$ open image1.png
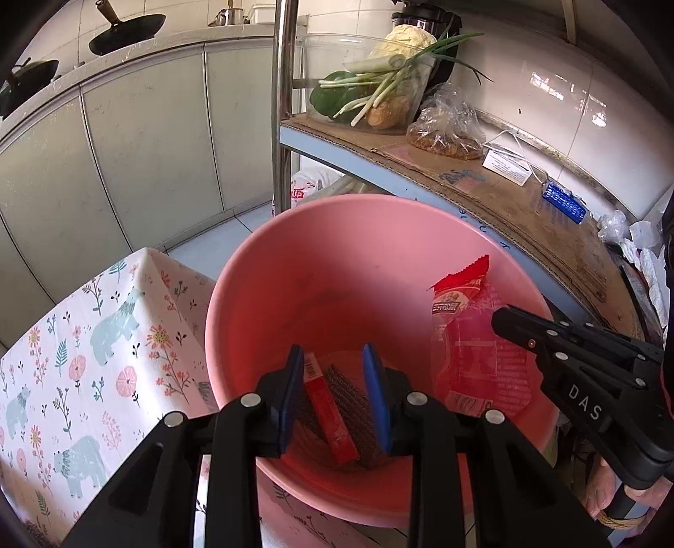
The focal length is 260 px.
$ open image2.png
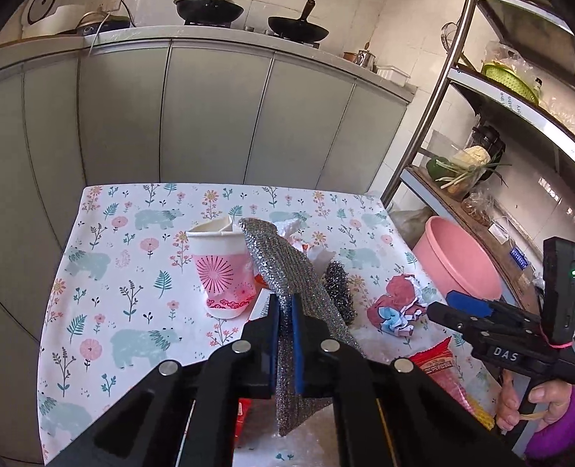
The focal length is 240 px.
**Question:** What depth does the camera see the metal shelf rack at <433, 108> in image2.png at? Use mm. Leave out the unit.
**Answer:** 551

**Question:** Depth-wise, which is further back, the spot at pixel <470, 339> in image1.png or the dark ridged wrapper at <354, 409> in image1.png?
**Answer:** dark ridged wrapper at <354, 409> in image1.png

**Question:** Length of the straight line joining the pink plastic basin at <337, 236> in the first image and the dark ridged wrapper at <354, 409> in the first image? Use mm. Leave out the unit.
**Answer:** 196

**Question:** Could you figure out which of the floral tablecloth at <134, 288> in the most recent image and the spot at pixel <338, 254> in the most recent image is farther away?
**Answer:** spot at pixel <338, 254> in the most recent image

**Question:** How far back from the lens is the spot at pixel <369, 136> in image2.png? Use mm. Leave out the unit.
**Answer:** 1116

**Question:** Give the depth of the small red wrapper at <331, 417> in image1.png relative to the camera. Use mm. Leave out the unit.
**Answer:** 255

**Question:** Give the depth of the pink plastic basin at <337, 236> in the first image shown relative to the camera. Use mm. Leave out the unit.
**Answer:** 215

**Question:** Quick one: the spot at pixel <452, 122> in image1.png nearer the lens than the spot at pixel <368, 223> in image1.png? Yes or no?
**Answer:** No.

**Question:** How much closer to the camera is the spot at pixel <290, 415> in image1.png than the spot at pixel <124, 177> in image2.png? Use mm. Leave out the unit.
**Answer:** 756

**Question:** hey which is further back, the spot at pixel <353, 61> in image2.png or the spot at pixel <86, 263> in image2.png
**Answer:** spot at pixel <353, 61> in image2.png

